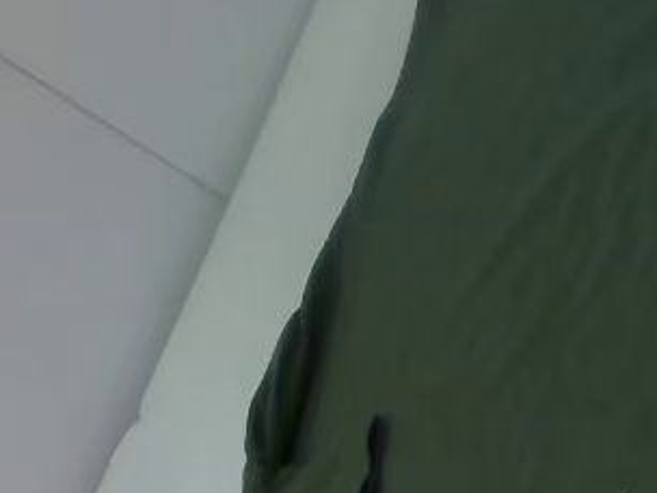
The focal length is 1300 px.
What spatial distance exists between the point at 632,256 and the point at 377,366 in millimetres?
195

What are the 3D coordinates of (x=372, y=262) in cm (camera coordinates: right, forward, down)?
(2.5, 74.6, 0.9)

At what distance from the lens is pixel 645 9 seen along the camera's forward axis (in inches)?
24.08

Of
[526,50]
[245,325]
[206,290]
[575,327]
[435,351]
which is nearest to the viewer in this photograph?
[575,327]

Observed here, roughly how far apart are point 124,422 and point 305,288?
0.333 metres

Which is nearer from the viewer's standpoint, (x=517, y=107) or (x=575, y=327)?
(x=575, y=327)

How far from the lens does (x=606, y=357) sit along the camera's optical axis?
1.556 ft

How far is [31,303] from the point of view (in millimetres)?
1049

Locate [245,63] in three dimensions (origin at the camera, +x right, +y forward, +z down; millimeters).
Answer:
(-76, 1222, -168)

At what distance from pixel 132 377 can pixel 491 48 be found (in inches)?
17.88

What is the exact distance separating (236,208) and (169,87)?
0.139 metres

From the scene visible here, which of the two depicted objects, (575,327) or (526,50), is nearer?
(575,327)

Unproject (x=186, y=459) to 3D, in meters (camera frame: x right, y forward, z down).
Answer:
(-0.091, 0.854, 0.138)

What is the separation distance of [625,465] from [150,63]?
821 millimetres

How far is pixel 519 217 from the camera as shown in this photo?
0.606 m

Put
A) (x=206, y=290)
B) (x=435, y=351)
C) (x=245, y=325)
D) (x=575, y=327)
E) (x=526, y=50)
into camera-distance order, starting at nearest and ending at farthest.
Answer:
(x=575, y=327) → (x=435, y=351) → (x=526, y=50) → (x=245, y=325) → (x=206, y=290)

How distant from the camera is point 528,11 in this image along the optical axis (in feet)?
2.453

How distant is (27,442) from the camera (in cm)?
101.3

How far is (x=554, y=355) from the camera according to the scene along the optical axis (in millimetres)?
509

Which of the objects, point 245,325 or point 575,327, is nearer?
point 575,327

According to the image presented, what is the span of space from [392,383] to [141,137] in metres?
0.571

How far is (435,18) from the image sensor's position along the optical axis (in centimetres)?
88.3

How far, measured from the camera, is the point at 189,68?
1.190 metres
